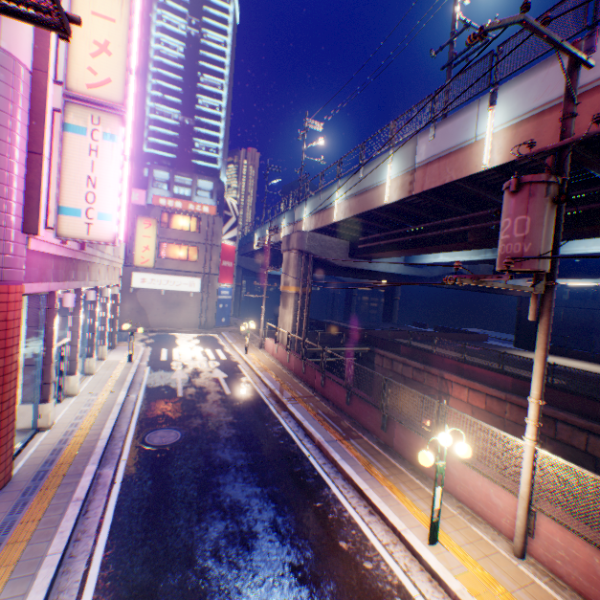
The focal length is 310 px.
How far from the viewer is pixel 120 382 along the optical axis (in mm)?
13997

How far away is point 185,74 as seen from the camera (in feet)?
180

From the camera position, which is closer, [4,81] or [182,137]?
[4,81]

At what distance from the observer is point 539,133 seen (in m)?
8.48

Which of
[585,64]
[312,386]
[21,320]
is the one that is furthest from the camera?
[312,386]

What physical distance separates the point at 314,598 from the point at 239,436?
5713 millimetres

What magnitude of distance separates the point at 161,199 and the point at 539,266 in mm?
31249

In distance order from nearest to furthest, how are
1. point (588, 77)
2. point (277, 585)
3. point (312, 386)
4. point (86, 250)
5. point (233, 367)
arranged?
1. point (277, 585)
2. point (588, 77)
3. point (86, 250)
4. point (312, 386)
5. point (233, 367)

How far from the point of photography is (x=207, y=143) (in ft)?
187

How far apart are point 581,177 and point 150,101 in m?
63.2

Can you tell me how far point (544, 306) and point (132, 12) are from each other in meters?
11.9

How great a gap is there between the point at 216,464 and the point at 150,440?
99.7 inches

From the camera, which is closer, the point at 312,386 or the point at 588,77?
the point at 588,77

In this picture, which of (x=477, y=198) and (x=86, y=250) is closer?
(x=86, y=250)

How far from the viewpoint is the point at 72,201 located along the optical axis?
7.71 m

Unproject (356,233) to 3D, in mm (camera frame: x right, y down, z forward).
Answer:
(4086, -4768, 22052)

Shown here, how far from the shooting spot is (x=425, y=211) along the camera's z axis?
50.6 feet

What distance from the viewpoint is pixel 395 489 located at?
787 cm

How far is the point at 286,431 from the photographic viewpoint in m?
11.1

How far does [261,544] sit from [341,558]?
5.16 ft

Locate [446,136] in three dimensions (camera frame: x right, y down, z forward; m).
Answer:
(5.51, -6.15, 11.45)

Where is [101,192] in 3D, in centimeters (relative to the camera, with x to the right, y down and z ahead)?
(-510, -276, 793)

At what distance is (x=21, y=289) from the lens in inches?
270
